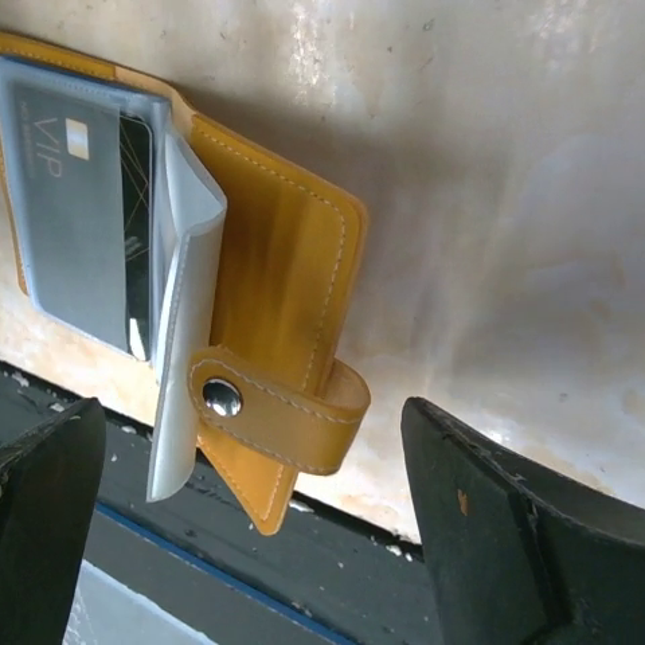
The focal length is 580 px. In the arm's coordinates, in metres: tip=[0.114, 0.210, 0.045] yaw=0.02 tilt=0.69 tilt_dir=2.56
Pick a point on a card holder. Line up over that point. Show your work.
Card holder: at (262, 397)
Going straight down, the gripper lands at: (317, 352)
Error right in the picture ≈ 0.013 m, ignoring height (the point only appears left of the landing spot because of the viewpoint)
Error up in the picture ≈ 0.018 m, ignoring height (the point only appears below the landing spot because of the viewpoint)
Picture right, in the arm's axes = (cos(yaw), sin(yaw)) = (cos(0.02), sin(0.02)) = (1.000, 0.020)
Picture up, in the arm's axes = (-sin(yaw), cos(yaw)) = (-0.020, 1.000)
Move = error right * picture right + error up * picture up = 0.013 * (1.000, 0.020) + 0.018 * (-0.020, 1.000) = (0.013, 0.018) m
Target = tip + move = (0.114, 0.210) + (0.013, 0.018) = (0.127, 0.228) m
Distance to move = sqrt(0.013^2 + 0.018^2) = 0.022 m
Already lined up (within 0.02 m)? 0.022 >= 0.02, so no
